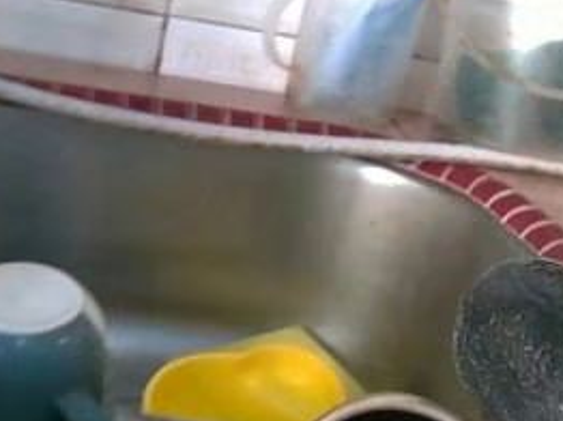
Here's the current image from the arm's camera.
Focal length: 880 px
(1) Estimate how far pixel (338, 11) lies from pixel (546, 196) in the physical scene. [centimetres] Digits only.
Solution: 14.9
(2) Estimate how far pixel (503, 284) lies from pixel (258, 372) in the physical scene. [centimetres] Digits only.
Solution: 32.1
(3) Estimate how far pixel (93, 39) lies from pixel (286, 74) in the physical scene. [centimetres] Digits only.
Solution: 12.4
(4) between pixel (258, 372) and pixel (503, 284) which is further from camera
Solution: pixel (258, 372)
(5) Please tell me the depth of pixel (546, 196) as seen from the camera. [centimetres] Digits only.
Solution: 47.2
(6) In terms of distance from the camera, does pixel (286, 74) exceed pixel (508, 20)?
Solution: Yes.
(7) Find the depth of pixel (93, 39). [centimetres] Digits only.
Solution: 52.9
